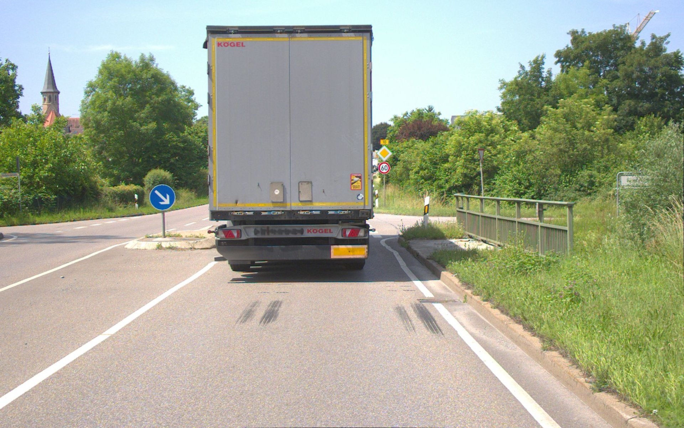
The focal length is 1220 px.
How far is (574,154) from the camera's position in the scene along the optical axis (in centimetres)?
5634

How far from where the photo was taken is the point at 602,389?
332 inches

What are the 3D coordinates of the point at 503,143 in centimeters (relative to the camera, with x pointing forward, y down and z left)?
(6347, -338, -849)

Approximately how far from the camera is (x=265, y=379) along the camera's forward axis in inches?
382

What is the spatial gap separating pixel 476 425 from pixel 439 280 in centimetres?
1123

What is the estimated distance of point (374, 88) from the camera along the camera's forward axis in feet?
60.3

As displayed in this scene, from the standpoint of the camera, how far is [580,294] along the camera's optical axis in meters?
12.9

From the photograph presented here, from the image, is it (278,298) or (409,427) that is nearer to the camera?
(409,427)

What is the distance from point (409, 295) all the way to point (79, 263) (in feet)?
27.7

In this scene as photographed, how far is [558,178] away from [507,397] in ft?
165

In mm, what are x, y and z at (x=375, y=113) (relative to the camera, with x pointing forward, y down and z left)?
(18359, -1437, -542)

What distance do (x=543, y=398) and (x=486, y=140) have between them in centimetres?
5496

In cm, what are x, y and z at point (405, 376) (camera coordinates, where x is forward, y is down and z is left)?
(1005, 136, -54)

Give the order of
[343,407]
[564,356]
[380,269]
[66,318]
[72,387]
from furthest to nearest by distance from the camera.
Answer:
[380,269]
[66,318]
[564,356]
[72,387]
[343,407]

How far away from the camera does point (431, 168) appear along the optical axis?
72955 mm

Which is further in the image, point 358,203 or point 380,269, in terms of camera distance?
point 380,269

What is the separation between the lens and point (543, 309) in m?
12.0

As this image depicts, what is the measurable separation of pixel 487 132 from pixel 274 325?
168ft

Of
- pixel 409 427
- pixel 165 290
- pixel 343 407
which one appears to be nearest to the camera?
pixel 409 427

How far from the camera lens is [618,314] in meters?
11.3

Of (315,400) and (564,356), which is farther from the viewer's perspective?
(564,356)

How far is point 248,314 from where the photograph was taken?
47.7 ft

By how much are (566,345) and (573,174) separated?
152 feet
